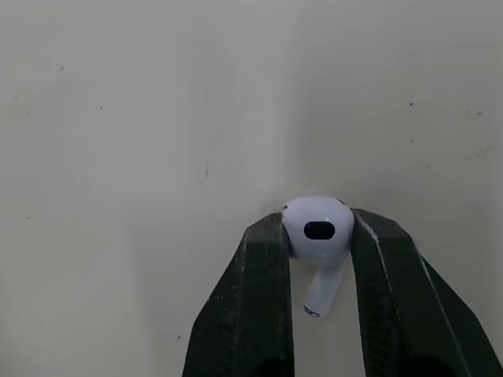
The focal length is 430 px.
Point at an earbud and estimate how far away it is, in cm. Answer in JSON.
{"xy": [317, 223], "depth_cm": 9.4}
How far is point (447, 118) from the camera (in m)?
0.107
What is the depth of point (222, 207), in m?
0.110
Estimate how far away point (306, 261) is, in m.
0.096
